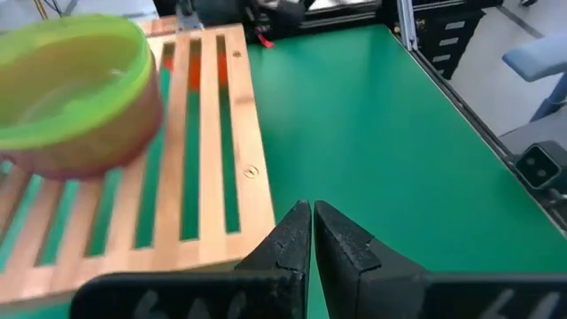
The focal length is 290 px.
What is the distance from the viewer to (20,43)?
0.661ft

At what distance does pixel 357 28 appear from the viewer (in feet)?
1.99

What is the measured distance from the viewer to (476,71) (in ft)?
5.84

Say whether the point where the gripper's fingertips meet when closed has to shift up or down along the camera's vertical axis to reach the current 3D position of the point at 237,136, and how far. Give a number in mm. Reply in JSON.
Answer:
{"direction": "up", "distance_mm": 38}

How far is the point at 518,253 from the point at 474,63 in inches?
76.37

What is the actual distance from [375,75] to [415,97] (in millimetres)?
81

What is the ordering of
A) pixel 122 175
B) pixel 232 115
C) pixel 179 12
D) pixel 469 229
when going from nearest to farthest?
pixel 122 175, pixel 232 115, pixel 469 229, pixel 179 12

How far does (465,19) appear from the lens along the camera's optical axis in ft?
2.10

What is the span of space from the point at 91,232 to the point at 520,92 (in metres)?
2.13

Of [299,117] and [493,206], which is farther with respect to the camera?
[299,117]

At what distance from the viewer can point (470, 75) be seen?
5.775 ft

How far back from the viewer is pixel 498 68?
1.79m

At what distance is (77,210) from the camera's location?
179 millimetres

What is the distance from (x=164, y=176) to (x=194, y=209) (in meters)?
0.18

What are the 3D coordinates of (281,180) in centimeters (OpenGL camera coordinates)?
(-0.6, -2.4, -38.6)

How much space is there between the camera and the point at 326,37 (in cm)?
58.9

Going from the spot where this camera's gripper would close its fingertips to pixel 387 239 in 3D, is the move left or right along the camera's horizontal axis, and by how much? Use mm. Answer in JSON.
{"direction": "right", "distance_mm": 107}

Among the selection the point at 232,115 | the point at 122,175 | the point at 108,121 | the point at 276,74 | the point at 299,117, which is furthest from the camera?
the point at 276,74

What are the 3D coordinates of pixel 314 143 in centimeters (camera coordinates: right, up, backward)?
(4.1, 2.8, -42.2)

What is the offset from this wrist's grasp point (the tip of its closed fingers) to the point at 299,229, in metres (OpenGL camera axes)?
(-0.007, 0.001, 0.031)

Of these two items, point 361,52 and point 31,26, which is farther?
point 361,52

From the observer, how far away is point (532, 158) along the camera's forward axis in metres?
0.34

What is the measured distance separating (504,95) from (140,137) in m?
2.01

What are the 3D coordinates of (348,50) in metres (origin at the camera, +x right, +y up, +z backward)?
(0.122, 0.220, -0.560)

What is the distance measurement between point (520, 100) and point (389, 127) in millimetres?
1679

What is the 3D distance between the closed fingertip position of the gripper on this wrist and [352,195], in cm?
27.0

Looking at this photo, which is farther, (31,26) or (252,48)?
(252,48)
